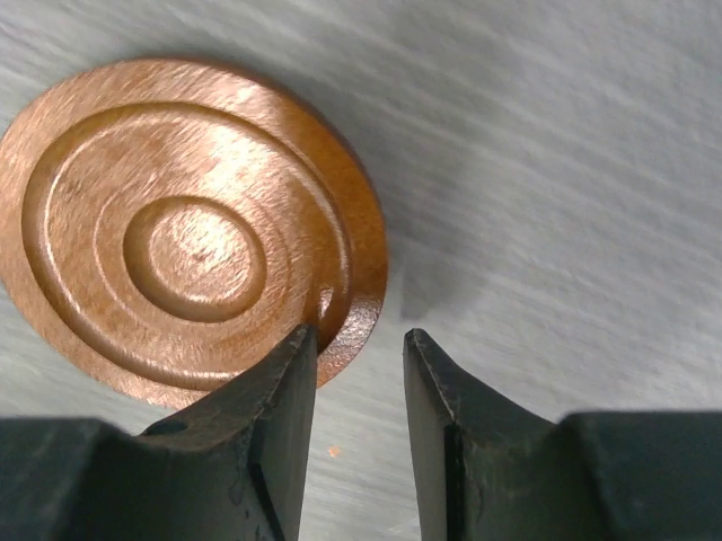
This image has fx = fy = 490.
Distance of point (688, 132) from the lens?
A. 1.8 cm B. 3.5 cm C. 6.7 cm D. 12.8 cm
D
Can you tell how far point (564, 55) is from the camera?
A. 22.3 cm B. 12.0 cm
B
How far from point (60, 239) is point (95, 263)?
1.1 cm
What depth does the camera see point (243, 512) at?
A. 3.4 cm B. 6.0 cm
B
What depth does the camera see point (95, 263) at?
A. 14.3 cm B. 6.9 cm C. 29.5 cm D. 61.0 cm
A
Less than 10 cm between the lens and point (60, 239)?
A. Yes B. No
B
